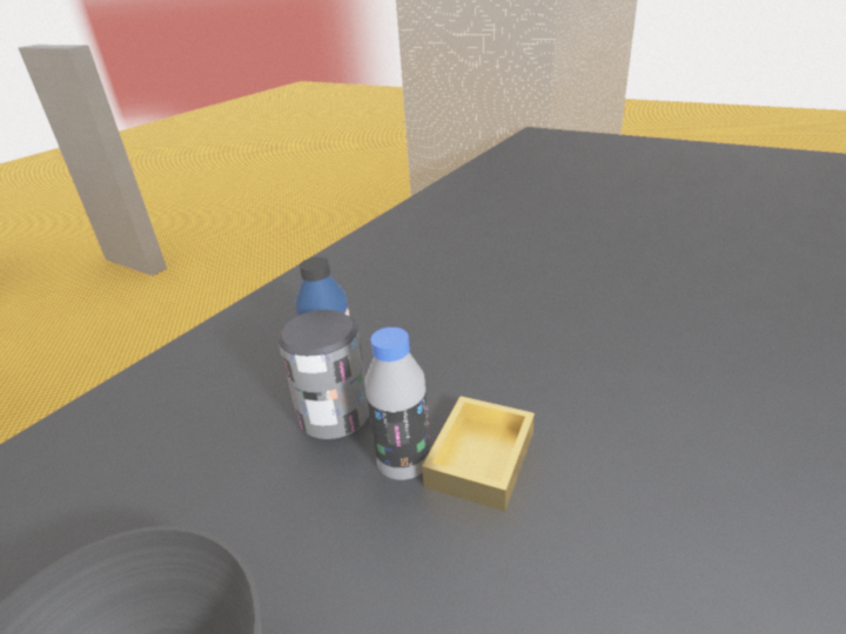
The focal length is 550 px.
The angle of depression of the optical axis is 33 deg.
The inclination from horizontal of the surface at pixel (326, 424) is 90 deg.
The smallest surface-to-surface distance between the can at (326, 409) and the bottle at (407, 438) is 1.3 inches.
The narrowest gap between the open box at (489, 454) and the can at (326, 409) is 3.4 inches.
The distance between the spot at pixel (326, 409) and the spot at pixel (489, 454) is 6.2 inches.
